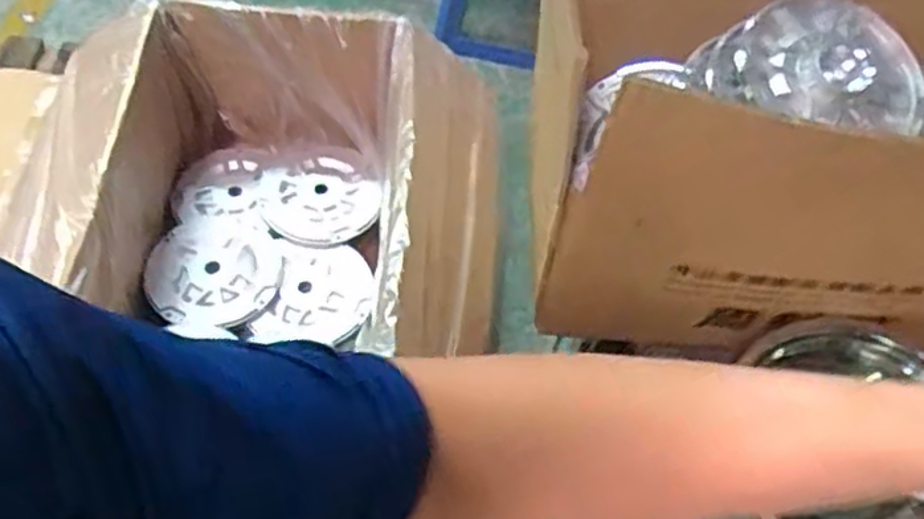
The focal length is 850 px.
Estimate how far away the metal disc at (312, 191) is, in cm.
94.9
